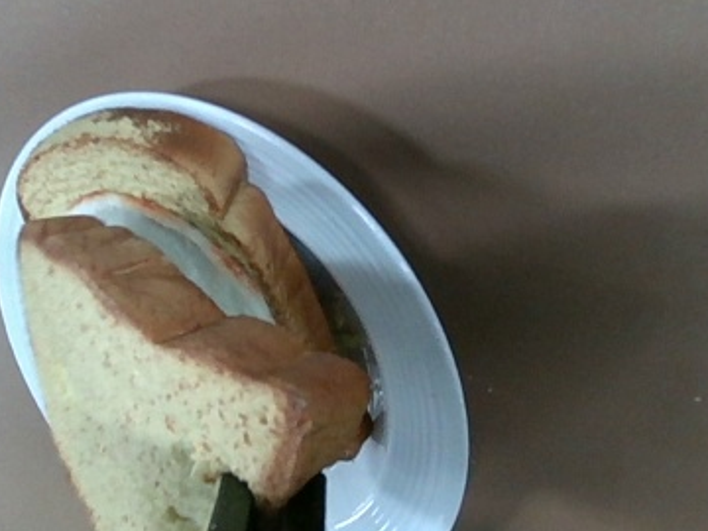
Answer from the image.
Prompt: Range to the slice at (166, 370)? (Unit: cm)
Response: The depth is 15.7 cm.

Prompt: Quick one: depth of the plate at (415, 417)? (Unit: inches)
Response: The depth is 9.6 in.

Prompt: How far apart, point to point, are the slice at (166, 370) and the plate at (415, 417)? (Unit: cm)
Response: roughly 10.8 cm

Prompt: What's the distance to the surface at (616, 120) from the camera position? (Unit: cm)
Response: I'd estimate 20.9 cm.

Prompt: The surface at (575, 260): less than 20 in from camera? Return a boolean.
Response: true

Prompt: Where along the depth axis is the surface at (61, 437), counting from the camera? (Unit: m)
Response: 0.189 m from the camera.

